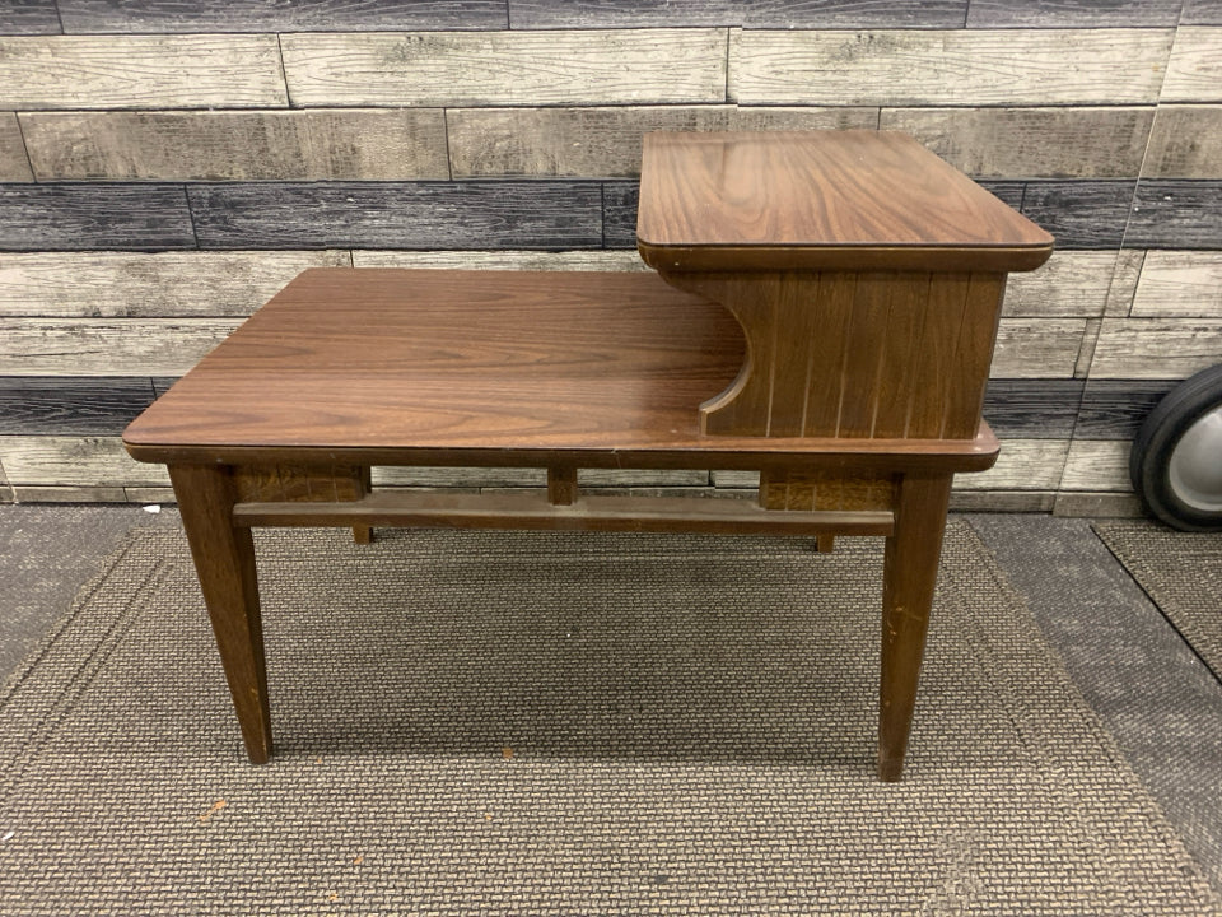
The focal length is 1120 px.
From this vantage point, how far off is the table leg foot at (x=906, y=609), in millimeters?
966 mm, roughly.

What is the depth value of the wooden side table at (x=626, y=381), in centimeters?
Maybe 95.9 cm.

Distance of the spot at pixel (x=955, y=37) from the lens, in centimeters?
Roughly 121.7 cm.

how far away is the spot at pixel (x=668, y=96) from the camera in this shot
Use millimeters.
1249 mm from the camera.

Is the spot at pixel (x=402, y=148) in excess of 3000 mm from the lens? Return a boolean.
False

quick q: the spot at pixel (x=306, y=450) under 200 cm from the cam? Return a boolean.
True

